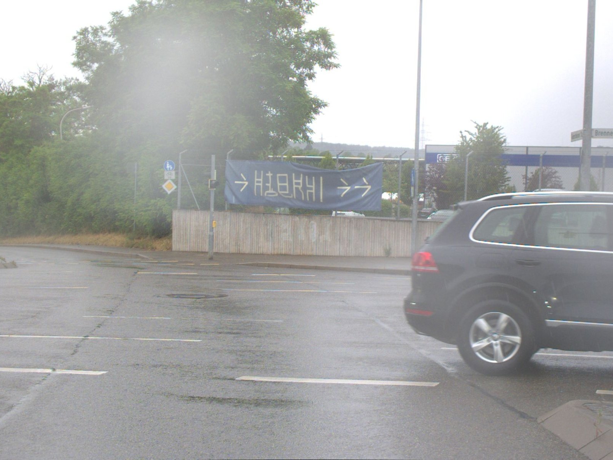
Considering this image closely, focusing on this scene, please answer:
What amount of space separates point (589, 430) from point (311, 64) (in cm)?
4306

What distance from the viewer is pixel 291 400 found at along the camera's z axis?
10607 millimetres

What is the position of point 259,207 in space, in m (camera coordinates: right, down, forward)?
(-1.76, -0.85, 49.19)

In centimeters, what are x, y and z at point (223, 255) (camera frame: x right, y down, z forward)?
(-263, 81, 4144)

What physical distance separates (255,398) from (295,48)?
39710mm

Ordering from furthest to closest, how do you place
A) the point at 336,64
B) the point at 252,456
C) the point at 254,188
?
the point at 336,64 > the point at 254,188 > the point at 252,456

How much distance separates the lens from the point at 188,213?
154 ft

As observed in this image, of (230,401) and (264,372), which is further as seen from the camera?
(264,372)

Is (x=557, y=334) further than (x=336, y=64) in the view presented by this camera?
No

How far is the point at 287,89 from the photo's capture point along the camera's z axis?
47775mm

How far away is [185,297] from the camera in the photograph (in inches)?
911

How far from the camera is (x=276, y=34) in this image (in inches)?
1941

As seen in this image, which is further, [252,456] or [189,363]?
[189,363]

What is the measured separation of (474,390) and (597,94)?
361 inches

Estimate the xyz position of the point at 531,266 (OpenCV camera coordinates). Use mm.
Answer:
(2068, 336, 12092)

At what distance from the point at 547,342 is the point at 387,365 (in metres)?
1.50

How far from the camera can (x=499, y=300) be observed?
1231 centimetres

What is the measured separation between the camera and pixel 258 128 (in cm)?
4799

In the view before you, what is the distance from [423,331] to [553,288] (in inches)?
51.6

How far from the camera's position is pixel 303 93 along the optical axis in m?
51.1

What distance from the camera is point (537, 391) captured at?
444 inches

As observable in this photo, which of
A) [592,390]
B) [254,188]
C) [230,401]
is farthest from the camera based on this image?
[254,188]

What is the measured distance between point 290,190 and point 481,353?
3160cm
